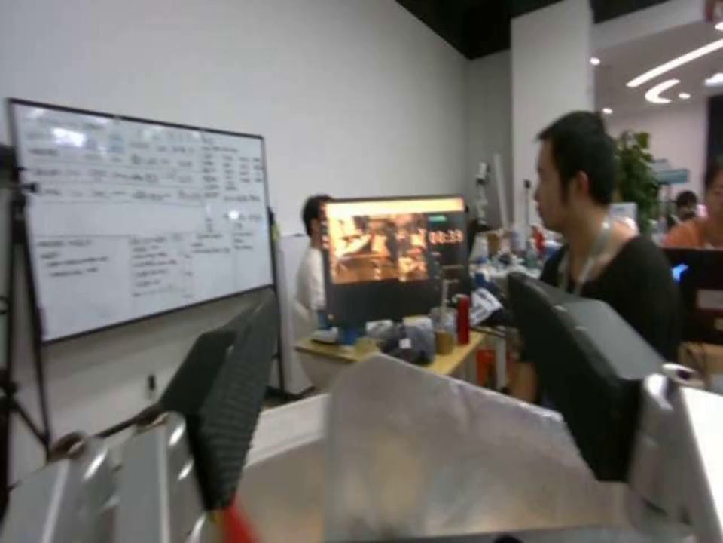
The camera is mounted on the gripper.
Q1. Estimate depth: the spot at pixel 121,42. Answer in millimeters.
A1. 2093 millimeters

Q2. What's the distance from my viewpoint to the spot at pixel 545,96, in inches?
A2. 193 inches

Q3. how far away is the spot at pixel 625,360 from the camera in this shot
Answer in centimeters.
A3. 9 centimeters

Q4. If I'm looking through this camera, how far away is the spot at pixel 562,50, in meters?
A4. 4.75 meters

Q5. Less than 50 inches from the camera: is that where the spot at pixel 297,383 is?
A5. no

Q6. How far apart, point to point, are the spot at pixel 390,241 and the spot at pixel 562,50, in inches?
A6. 185 inches

